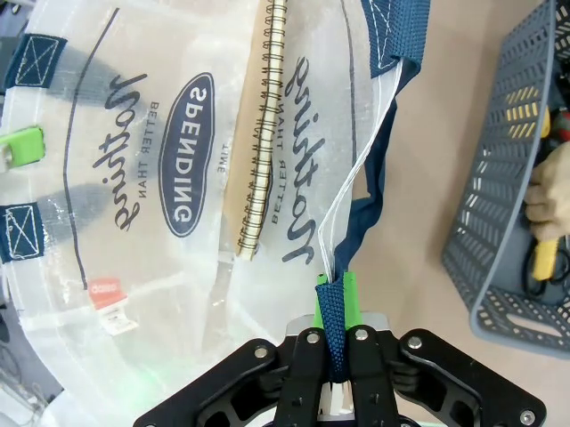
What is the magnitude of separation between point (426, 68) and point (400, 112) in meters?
0.061

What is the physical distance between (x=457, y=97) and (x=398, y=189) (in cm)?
12.1

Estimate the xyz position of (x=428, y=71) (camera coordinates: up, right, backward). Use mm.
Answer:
(161, 157, -294)

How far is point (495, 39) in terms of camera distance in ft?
0.883

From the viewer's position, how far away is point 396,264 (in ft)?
1.075

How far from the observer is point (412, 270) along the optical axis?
0.325m

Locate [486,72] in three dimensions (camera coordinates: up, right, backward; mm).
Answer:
(166, 227, -279)

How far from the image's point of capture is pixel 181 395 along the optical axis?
0.080 metres

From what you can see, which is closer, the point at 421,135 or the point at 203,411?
the point at 203,411

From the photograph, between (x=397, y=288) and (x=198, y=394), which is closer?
(x=198, y=394)

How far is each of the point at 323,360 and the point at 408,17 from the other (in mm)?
127

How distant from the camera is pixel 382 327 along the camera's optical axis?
0.110 m

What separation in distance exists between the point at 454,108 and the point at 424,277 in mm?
183

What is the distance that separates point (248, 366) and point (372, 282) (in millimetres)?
267

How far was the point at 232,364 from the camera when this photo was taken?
93 mm

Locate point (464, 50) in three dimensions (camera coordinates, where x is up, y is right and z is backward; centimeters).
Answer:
(19.0, 20.2, -28.0)

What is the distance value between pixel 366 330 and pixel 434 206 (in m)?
0.252

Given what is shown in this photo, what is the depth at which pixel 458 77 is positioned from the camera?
288mm

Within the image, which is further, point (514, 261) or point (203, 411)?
point (514, 261)

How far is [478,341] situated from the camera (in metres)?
0.320

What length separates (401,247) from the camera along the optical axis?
0.325m
